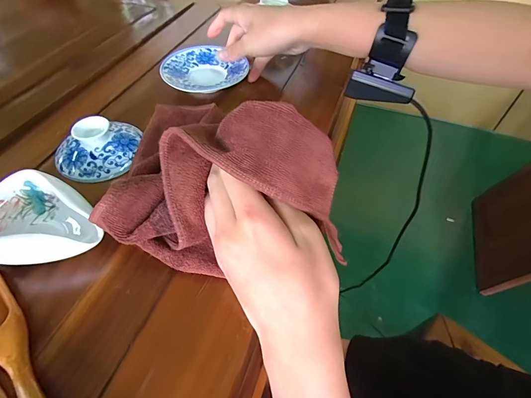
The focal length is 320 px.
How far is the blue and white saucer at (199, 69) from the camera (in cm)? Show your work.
Opposite edges: (159, 70), (249, 70)
True size ≈ 10.9 cm
Size in pixels = 249 - 159 = 90 px
Distance from the camera = focal length * true size / size in pixels = 320 * 10.9 / 90 = 38.8 cm
